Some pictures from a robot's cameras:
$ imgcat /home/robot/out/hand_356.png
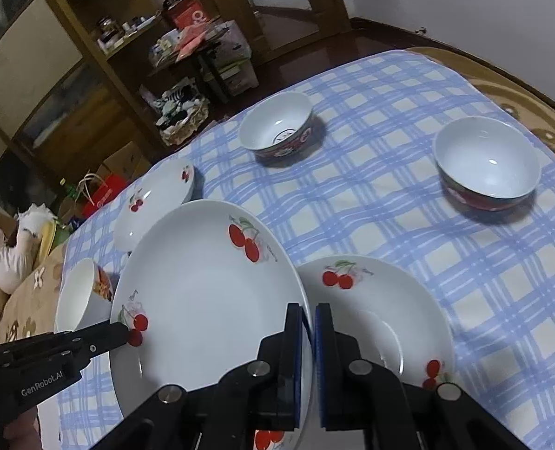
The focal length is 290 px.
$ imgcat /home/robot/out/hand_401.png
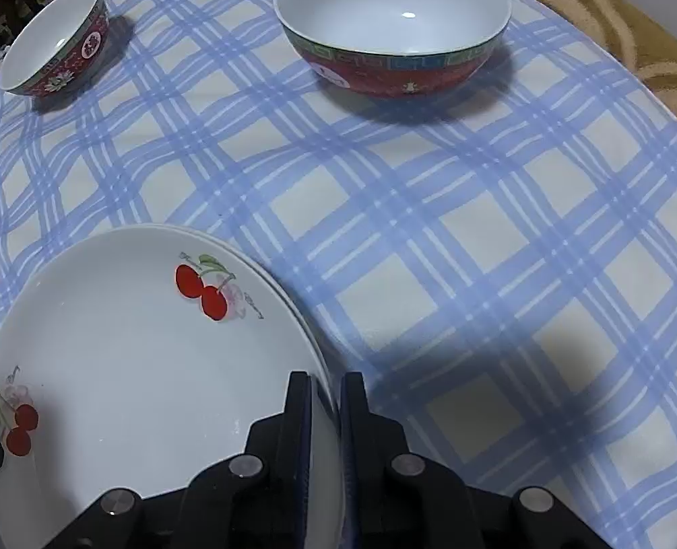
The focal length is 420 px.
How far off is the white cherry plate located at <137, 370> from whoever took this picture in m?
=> 0.166
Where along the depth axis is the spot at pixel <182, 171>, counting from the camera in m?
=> 0.190
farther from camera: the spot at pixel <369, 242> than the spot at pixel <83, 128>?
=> nope
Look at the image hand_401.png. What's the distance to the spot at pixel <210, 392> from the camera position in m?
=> 0.158
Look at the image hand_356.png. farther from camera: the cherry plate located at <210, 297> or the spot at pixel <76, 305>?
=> spot at pixel <76, 305>
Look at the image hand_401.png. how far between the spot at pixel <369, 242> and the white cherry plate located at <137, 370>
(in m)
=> 0.115
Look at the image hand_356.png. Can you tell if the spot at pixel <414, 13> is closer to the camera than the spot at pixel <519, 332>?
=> nope
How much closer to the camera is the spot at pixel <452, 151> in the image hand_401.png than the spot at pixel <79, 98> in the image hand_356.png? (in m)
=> 0.964
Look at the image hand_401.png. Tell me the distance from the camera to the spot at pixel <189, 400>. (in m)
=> 0.159
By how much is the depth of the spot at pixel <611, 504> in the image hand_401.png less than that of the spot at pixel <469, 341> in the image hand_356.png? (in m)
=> 0.054
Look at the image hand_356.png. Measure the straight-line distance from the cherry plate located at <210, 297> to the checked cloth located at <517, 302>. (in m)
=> 0.241
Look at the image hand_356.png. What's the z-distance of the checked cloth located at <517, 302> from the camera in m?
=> 0.167
